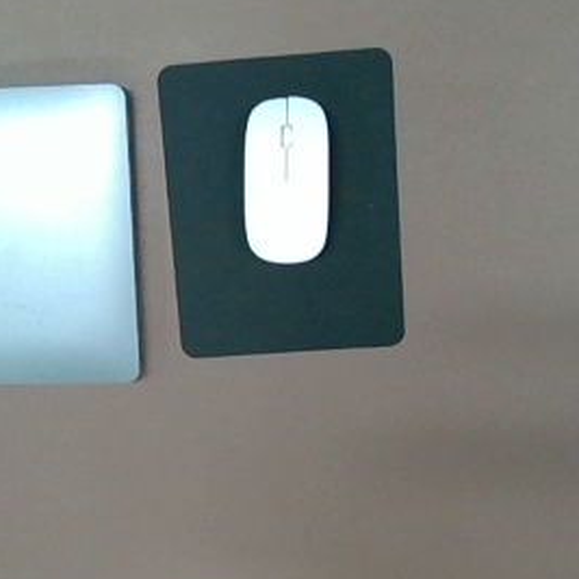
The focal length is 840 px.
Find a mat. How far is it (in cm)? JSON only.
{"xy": [291, 311], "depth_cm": 61.6}
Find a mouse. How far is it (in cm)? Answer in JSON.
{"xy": [287, 178], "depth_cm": 58.3}
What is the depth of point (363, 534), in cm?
64.7
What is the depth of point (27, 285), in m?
0.61
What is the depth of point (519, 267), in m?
0.60
